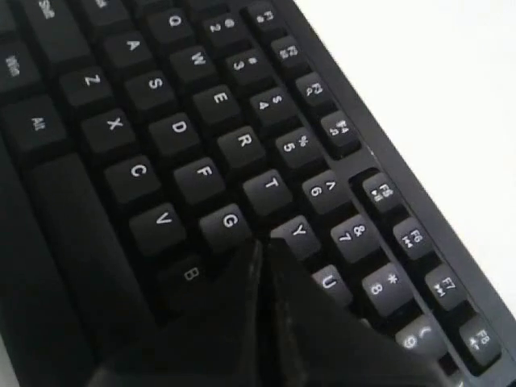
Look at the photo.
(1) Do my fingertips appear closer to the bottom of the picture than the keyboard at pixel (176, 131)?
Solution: Yes.
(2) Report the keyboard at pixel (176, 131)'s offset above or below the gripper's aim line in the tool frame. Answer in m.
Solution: Move the gripper 0.040m up.
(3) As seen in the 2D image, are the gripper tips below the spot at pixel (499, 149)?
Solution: Yes.
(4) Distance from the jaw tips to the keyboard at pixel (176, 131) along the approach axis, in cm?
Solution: The keyboard at pixel (176, 131): 3.4cm.
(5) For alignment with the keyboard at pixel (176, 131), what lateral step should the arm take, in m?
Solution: It comes to 0.029m left.
